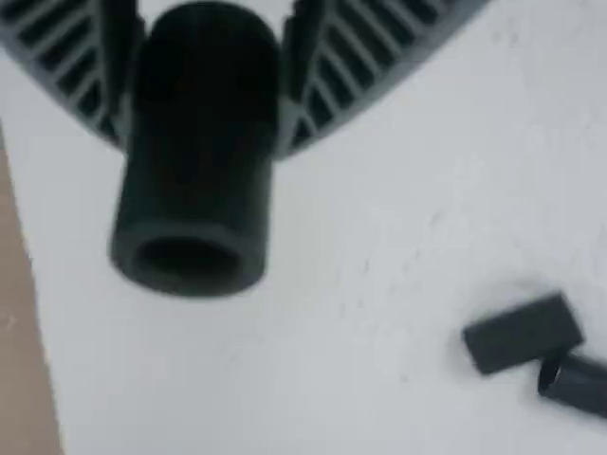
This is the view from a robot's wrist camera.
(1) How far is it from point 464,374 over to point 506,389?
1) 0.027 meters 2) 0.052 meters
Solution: 1
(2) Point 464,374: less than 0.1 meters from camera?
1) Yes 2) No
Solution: 2
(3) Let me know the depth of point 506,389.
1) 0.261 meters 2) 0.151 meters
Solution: 1
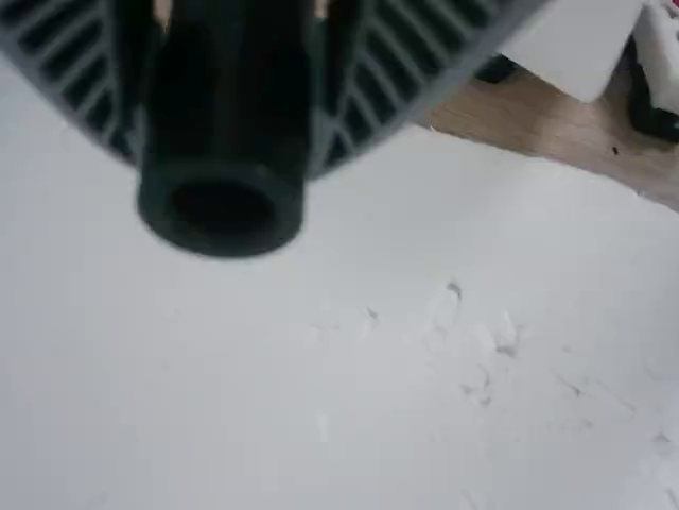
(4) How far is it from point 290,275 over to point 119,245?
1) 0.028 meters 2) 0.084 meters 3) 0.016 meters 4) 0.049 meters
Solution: 2
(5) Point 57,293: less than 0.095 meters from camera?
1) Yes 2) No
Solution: 2
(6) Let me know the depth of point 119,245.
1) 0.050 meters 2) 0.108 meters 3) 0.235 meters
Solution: 3
